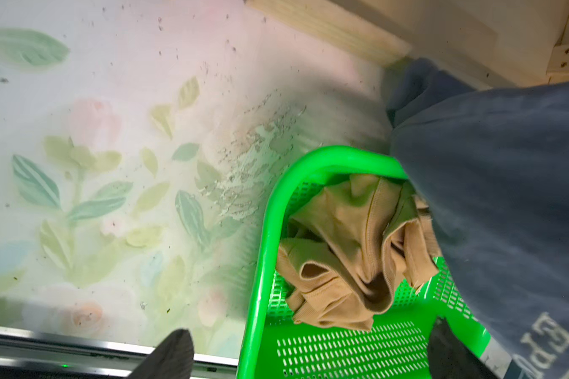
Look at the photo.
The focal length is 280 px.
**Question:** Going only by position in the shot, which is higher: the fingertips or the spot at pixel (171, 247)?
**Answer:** the spot at pixel (171, 247)

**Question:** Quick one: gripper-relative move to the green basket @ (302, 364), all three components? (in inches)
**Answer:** 0 inches to the left, 9 inches down, 5 inches forward

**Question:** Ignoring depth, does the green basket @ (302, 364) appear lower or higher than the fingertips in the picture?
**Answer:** lower

